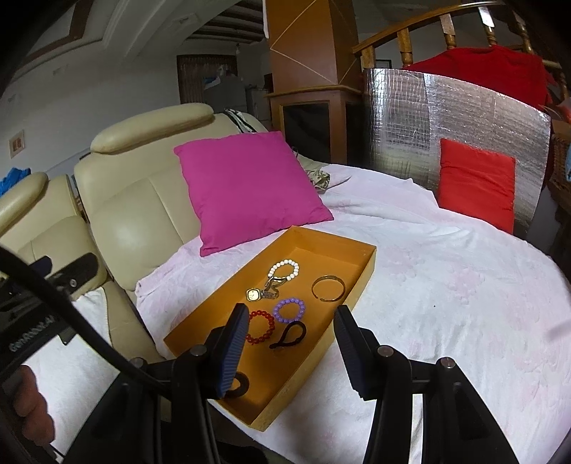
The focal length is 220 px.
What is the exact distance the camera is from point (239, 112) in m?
0.92

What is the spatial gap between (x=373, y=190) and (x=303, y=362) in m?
0.64

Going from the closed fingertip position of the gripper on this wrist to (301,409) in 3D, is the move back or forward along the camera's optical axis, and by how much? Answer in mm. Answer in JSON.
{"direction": "forward", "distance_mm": 113}

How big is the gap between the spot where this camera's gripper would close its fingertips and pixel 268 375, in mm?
214

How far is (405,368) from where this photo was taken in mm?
63

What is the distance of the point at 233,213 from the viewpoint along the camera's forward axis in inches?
21.64

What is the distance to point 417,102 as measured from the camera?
73.7cm

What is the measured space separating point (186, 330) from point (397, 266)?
44.1 centimetres

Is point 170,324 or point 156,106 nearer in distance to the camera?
point 170,324

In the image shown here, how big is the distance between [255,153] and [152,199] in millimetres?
339

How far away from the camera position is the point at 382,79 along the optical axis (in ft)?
2.54

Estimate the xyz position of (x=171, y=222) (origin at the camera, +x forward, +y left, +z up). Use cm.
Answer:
(56.5, 33.9, 8.2)

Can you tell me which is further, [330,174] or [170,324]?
[330,174]

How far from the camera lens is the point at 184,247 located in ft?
1.86

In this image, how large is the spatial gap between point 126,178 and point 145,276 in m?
0.34

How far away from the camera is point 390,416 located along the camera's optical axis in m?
0.04

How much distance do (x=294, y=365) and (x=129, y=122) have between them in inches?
34.41

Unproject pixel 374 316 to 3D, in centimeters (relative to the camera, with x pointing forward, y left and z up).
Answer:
(34.8, -14.7, -11.3)

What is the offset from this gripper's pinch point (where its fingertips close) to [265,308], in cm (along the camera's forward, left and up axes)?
(25.8, 4.4, -6.8)

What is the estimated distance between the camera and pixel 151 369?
6.7cm

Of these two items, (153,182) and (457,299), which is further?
(153,182)

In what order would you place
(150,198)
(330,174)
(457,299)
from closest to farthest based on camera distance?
(457,299)
(150,198)
(330,174)

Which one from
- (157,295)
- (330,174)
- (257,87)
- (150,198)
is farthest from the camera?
(257,87)

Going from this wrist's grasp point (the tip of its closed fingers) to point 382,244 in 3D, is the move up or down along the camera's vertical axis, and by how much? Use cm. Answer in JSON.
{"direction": "up", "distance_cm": 5.2}

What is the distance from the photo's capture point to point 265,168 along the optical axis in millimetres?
609

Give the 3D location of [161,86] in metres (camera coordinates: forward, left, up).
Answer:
(2.717, 2.403, 3.106)

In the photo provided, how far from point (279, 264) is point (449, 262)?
413 millimetres
